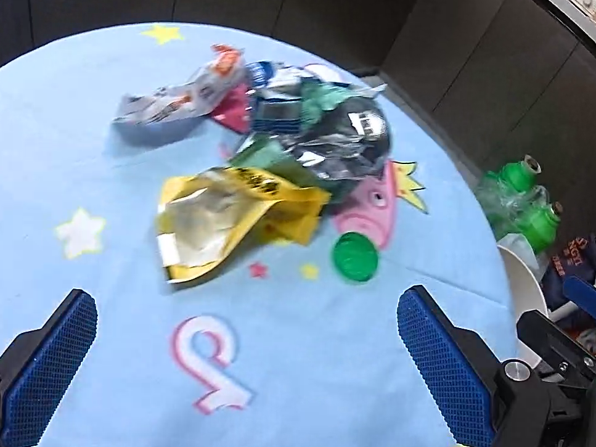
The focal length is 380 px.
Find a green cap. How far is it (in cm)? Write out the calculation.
Position in the image: (355, 259)
Edges: (337, 239), (374, 276)
Apparent span = √((374 − 337)² + (276 − 239)²) = 52 px
Actual span ≈ 4.0 cm
Distance = focal length × actual span / apparent span = 380 × 4.0 / 52 = 29.2 cm
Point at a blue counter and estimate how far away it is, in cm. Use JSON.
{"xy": [13, 270], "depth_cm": 21.0}
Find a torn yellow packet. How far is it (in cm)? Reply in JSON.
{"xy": [235, 221], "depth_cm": 25.3}
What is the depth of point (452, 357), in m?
0.08
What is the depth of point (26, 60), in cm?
32.9
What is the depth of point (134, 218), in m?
0.26
